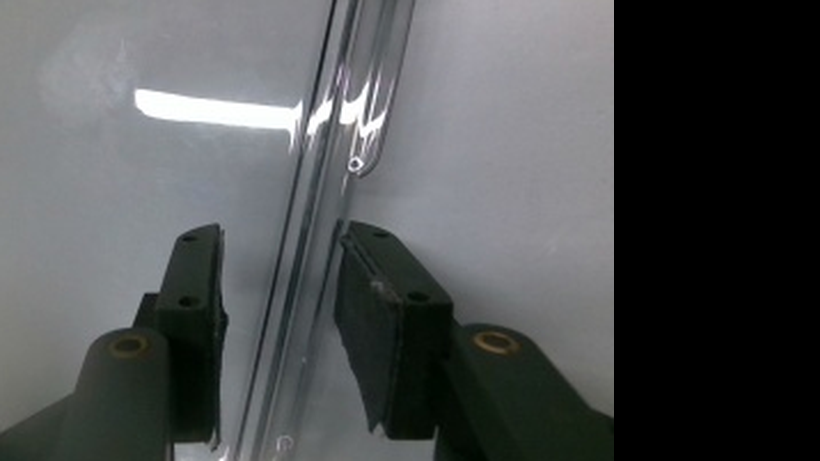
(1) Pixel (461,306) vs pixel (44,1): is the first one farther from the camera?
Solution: no
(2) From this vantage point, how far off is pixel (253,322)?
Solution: 11.7 cm
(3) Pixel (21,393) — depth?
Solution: 13.8 cm
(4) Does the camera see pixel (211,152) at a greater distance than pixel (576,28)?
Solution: yes
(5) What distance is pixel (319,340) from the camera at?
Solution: 11.2 cm
